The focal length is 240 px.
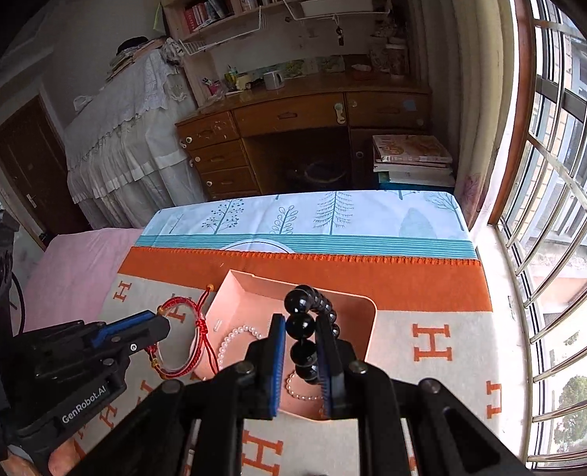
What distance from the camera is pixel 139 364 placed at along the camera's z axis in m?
0.27

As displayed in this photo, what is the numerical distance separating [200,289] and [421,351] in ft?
1.02

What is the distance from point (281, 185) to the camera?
139.5 centimetres

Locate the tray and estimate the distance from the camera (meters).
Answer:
(361, 313), 0.238 meters

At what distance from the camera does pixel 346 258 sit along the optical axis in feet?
1.04

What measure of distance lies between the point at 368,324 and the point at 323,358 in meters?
0.16

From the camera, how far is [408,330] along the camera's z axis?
0.750 ft

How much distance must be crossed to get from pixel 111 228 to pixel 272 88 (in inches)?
37.65

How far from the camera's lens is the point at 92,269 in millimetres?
689

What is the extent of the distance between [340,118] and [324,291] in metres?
0.85

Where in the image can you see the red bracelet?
(180,341)

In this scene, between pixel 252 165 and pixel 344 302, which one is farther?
pixel 252 165

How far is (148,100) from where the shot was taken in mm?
976

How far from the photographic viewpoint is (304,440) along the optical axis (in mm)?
174

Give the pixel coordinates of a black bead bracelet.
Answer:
[305,309]

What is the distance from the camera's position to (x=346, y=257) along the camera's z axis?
0.32 meters

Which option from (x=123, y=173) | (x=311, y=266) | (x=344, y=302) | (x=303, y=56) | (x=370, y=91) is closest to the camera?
(x=344, y=302)

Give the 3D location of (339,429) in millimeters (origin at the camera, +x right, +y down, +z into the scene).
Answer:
(44, 184, 175)

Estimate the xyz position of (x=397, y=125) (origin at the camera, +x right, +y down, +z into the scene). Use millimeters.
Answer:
(411, -462, 824)

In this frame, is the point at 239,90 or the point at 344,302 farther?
the point at 239,90
